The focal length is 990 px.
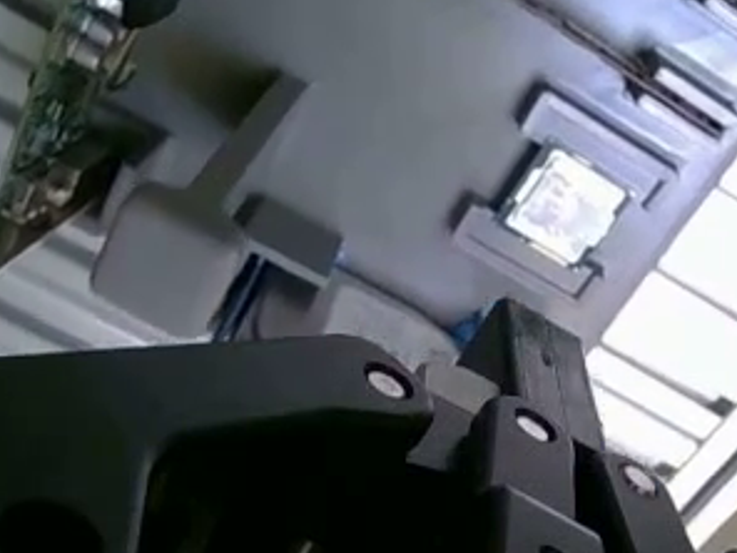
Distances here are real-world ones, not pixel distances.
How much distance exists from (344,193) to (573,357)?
0.746 ft

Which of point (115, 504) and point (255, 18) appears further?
point (255, 18)

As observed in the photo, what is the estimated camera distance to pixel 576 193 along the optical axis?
0.346m

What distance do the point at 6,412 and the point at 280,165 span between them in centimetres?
29.1

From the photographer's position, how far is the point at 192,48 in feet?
1.162

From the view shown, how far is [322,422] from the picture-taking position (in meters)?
0.100

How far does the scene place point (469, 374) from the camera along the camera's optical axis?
134 millimetres

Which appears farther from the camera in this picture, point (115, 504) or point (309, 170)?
point (309, 170)

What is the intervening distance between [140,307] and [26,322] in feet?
0.647

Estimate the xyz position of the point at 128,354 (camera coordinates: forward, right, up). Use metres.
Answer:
(0.096, -0.022, -0.008)

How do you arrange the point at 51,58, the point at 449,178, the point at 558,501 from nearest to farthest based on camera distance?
the point at 558,501, the point at 51,58, the point at 449,178

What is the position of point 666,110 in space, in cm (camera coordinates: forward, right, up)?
(32.7, 9.9, 5.5)

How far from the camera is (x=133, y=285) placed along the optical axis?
0.784 feet

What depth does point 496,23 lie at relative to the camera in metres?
0.337

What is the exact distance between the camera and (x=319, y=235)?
36.9 cm

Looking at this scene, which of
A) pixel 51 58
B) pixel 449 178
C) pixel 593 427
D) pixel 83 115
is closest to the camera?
pixel 593 427

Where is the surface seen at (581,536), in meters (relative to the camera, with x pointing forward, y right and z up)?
(0.094, 0.021, -0.026)

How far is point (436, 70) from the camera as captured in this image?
346 millimetres

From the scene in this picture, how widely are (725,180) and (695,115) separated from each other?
45mm

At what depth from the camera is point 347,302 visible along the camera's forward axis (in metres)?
0.360

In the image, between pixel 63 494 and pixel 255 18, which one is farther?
pixel 255 18

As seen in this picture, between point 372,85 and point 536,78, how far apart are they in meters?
0.057

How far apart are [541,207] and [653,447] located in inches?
5.09
